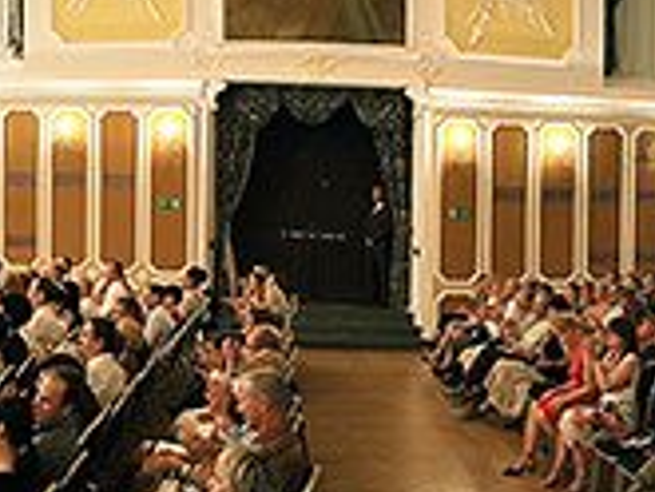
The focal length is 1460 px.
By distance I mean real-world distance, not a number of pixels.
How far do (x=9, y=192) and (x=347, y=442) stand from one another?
6.93m

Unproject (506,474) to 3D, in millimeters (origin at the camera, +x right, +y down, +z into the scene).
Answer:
(979, 1257, 8175)

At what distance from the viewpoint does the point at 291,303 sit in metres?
12.4

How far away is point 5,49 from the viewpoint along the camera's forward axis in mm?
15157

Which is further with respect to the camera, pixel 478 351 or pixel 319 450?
pixel 478 351

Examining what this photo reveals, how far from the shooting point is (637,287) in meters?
13.4

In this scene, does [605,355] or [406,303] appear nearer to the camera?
[605,355]

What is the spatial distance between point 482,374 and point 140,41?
605 cm

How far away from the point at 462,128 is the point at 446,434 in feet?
20.4

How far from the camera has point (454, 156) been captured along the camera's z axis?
49.8 ft

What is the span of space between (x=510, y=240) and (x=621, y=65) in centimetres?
248

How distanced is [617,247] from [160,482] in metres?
11.4

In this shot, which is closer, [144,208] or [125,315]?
[125,315]

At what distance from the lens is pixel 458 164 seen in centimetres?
1518

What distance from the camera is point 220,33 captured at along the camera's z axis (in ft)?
48.1

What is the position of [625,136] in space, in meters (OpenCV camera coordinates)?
(3.26, -1.21, 16.15)

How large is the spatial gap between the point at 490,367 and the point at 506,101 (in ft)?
18.4

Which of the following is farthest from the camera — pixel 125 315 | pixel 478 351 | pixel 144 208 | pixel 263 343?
pixel 144 208

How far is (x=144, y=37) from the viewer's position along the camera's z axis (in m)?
14.7

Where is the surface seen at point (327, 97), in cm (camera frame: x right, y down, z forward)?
(-1, -153, 1490)

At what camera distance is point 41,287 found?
1004cm

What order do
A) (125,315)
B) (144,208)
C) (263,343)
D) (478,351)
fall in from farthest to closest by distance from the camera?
1. (144,208)
2. (478,351)
3. (125,315)
4. (263,343)

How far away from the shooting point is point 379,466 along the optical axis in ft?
27.2
